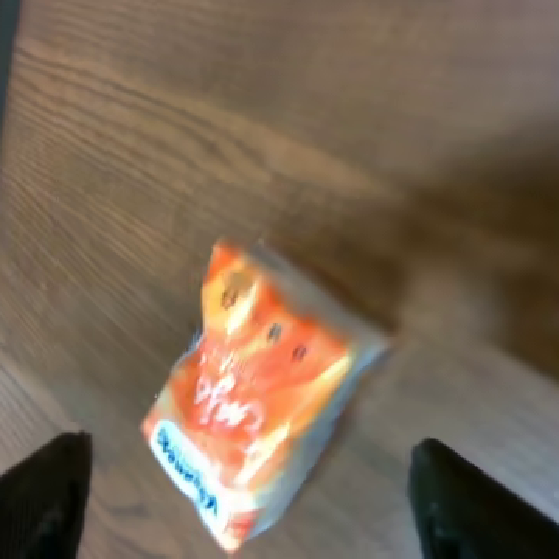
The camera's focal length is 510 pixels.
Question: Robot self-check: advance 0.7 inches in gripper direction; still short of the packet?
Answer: Yes.

